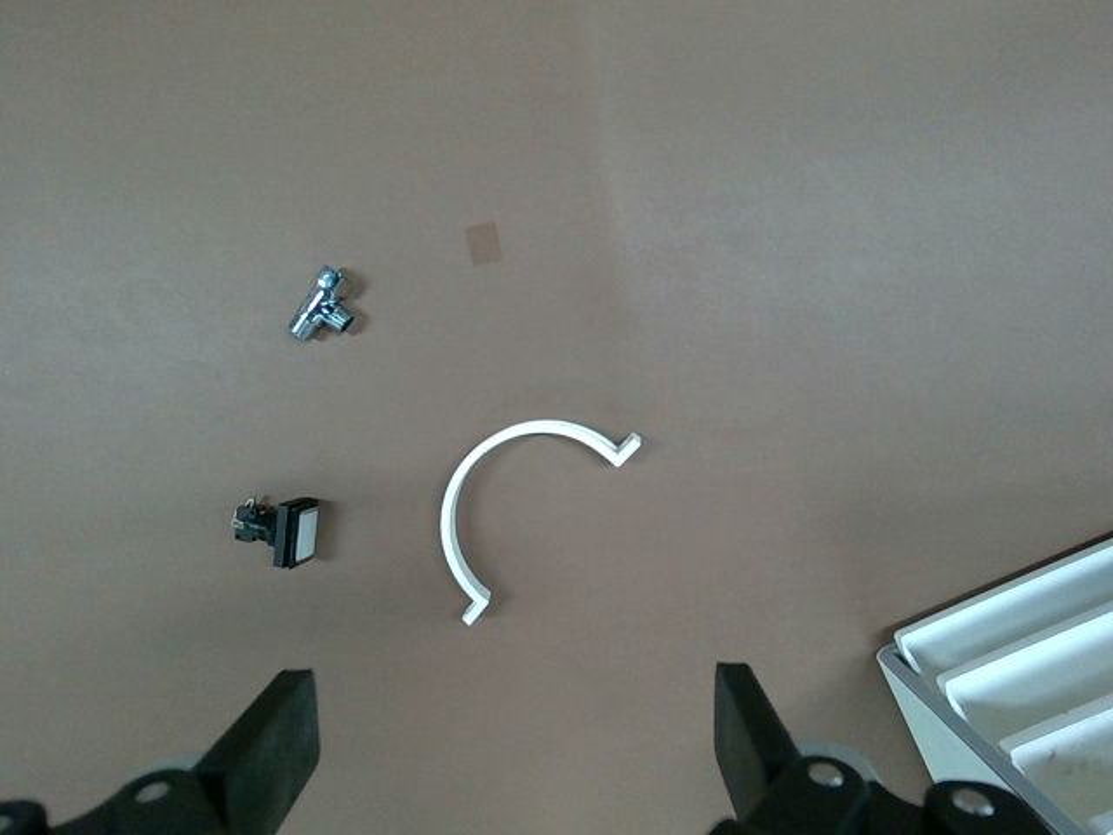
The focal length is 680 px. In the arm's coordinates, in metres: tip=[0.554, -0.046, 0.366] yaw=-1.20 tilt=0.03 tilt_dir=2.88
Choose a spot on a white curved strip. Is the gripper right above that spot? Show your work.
White curved strip: at (616, 453)
Going straight down, the gripper lands at: (558, 449)
Offset right in the picture ~ 0.044 m
Offset up in the picture ~ -0.001 m
Picture right, in the arm's axes = (cos(yaw), sin(yaw)) = (cos(-1.20), sin(-1.20)) = (0.362, -0.932)
Picture up, in the arm's axes = (-sin(yaw), cos(yaw)) = (0.932, 0.362)
Move = offset right * picture right + offset up * picture up = 0.044 * (0.362, -0.932) + (-0.001) * (0.932, 0.362) = (0.015, -0.041) m
Target = tip + move = (0.554, -0.046) + (0.015, -0.041) = (0.569, -0.087) m
Length of the move = sqrt(0.015**2 + (-0.041)**2) = 0.044 m
Lined up (within 0.02 m)? 0.044 >= 0.02, so no
